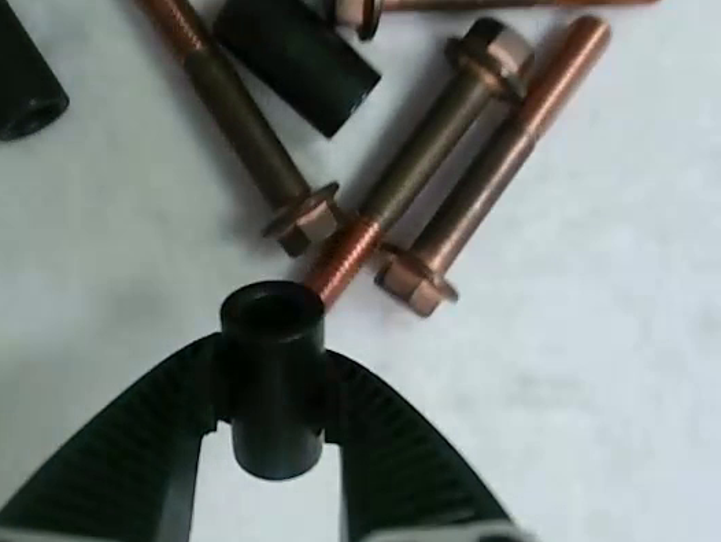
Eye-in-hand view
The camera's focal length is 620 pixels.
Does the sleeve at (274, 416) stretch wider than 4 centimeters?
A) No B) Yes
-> A)
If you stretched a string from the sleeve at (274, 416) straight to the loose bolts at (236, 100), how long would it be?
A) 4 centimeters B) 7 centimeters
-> B)
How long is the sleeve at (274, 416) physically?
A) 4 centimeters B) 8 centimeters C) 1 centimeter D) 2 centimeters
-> A)
